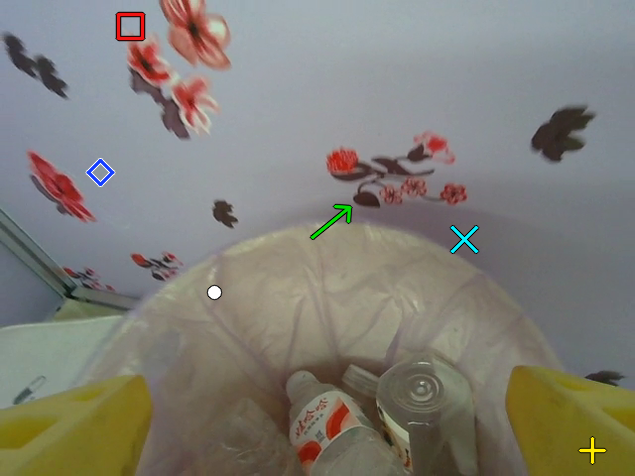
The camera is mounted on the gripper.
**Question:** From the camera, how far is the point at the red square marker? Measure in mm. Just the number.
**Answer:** 311

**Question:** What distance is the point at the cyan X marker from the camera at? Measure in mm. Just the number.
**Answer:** 354

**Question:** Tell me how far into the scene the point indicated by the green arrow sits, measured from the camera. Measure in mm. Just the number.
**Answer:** 374

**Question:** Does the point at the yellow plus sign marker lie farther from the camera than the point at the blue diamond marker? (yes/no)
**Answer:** no

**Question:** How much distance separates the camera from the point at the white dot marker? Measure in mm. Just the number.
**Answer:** 286

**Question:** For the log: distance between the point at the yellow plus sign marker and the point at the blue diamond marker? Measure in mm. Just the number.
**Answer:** 523

